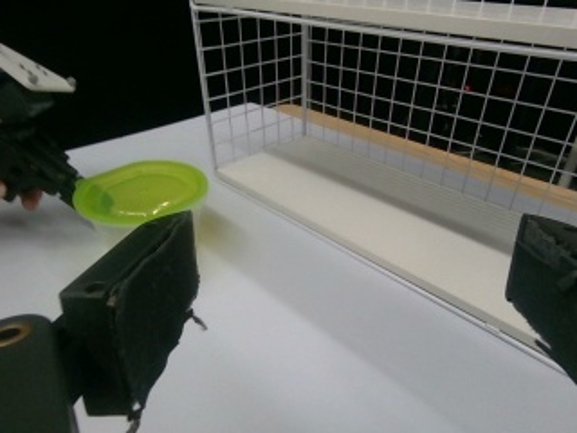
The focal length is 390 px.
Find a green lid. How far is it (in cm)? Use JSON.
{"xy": [146, 190], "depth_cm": 36.8}
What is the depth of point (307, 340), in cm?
27.5
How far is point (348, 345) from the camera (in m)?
0.272
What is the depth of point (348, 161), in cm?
48.8
